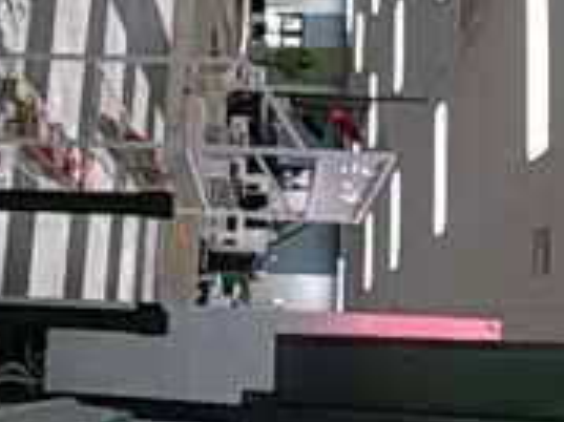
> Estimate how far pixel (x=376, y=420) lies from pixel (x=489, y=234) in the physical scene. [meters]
3.65 metres
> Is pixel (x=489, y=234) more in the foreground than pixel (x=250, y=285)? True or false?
true
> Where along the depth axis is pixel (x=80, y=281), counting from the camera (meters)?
3.56 metres
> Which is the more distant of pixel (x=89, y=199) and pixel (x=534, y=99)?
pixel (x=534, y=99)
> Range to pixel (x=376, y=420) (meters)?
1.41 metres
